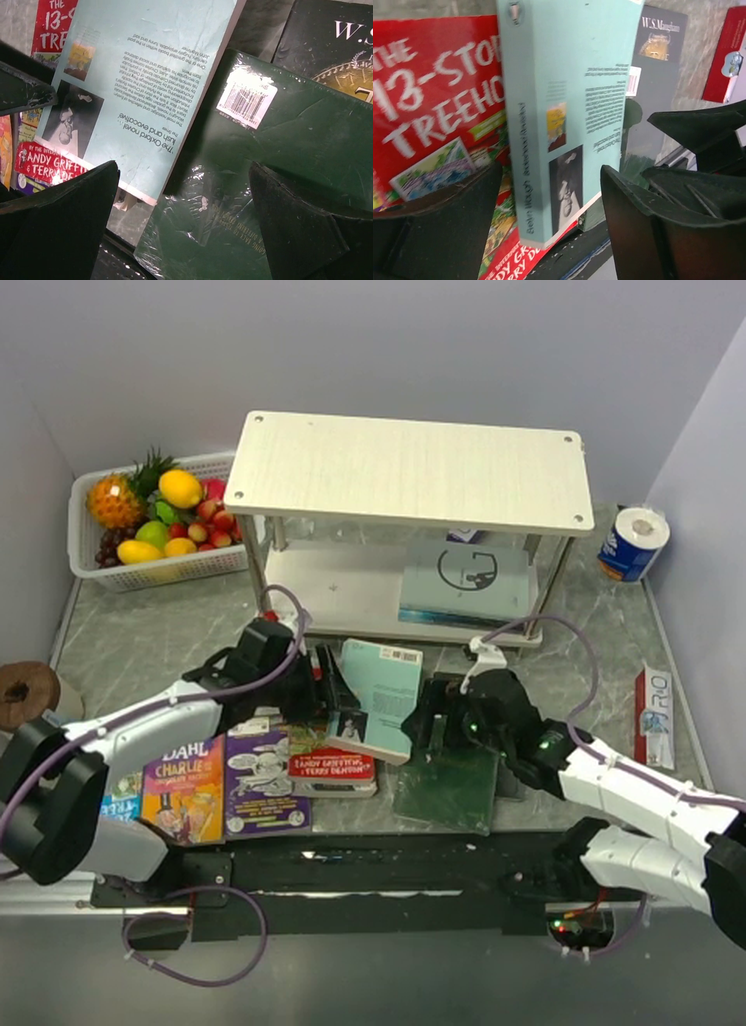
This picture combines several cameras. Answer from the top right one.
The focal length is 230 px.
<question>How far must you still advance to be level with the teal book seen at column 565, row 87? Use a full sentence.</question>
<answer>The gripper's remaining advance to be level with the teal book seen at column 565, row 87 is 0.039 meters.</answer>
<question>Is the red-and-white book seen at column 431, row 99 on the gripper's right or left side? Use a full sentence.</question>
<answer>To center on the red-and-white book seen at column 431, row 99, the arm must translate left.</answer>
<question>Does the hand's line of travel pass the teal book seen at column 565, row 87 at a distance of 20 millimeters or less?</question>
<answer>no</answer>
